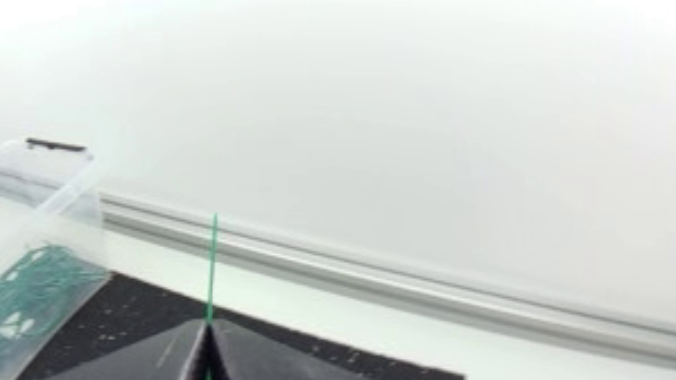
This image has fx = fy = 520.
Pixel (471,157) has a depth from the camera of 53.8 cm.
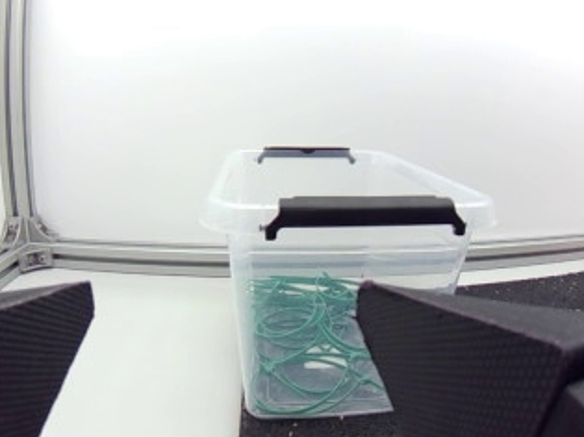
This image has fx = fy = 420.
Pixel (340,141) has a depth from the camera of 61.7 cm.
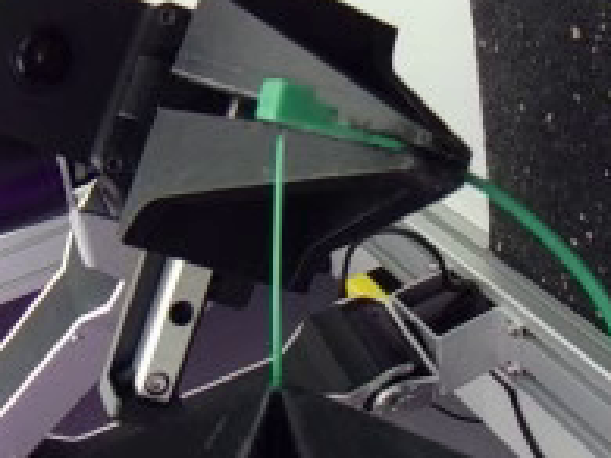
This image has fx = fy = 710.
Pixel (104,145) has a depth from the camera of 17.3 cm.
